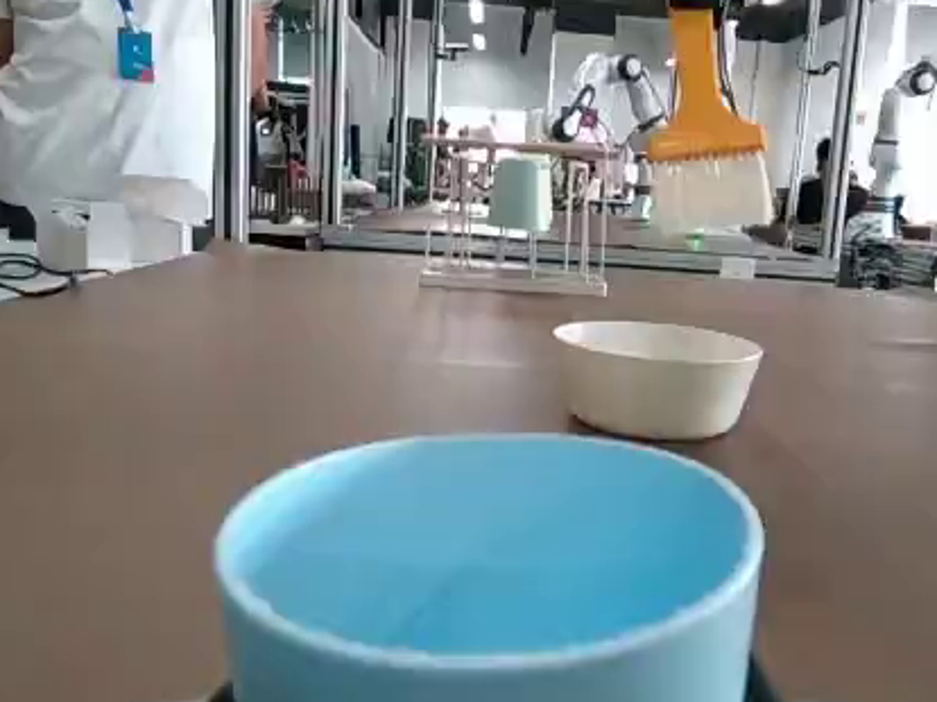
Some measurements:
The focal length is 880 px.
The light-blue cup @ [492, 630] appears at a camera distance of 5.9 inches.
